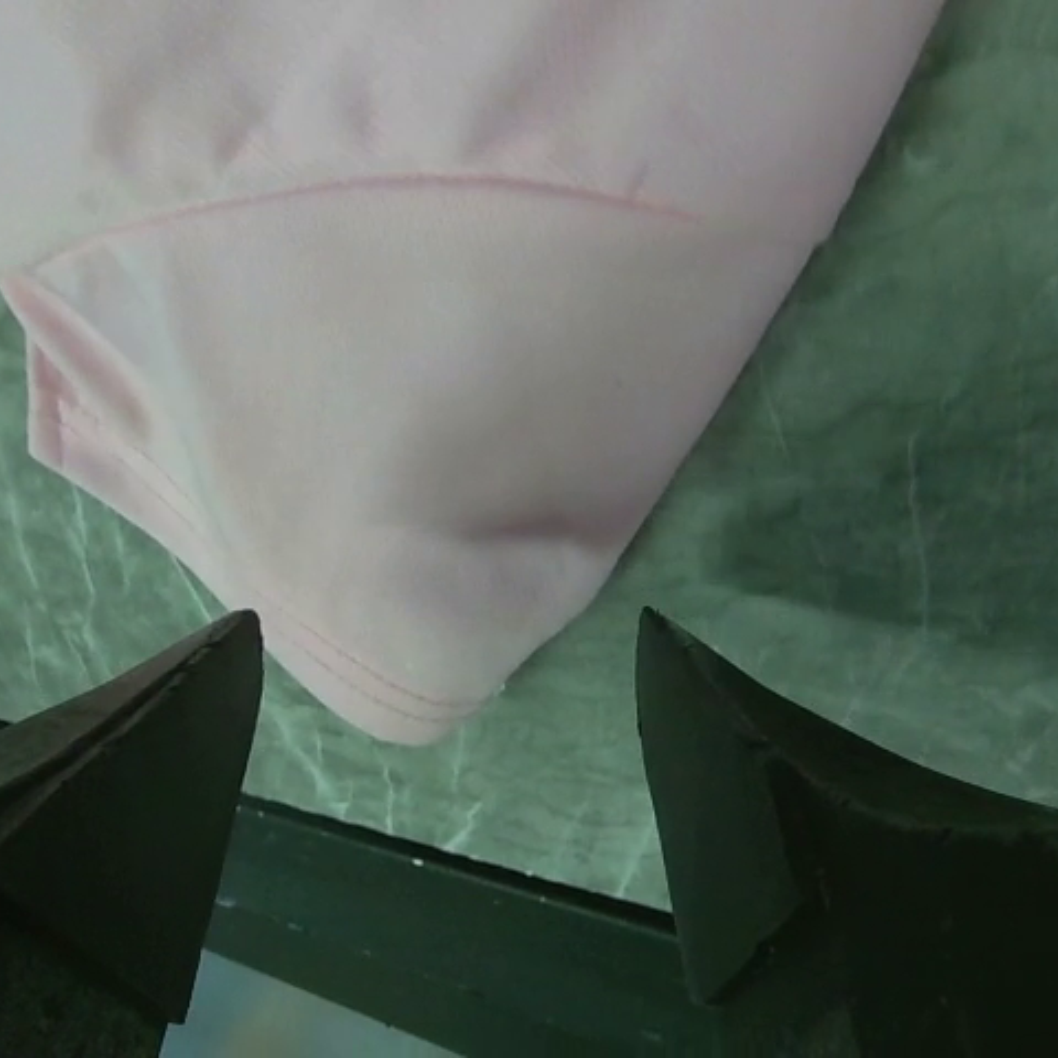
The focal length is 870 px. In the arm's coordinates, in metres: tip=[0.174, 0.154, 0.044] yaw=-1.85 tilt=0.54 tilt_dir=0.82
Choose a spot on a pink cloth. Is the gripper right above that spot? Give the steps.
Pink cloth: at (393, 287)
Where the gripper would land: (495, 571)
Offset right in the image ~ -0.021 m
Offset up in the image ~ 0.051 m
Image right, in the arm's axes = (cos(yaw), sin(yaw)) = (cos(-1.85), sin(-1.85)) = (-0.276, -0.961)
Image up, in the arm's axes = (-sin(yaw), cos(yaw)) = (0.961, -0.276)
Move = offset right * image right + offset up * image up = -0.021 * (-0.276, -0.961) + 0.051 * (0.961, -0.276) = (0.055, 0.006) m
Goal = tip + move = (0.174, 0.154) + (0.055, 0.006) = (0.229, 0.160) m
Distance to move = sqrt(0.055**2 + 0.006**2) = 0.055 m
Lined up (within 0.02 m)? 0.055 >= 0.02, so no
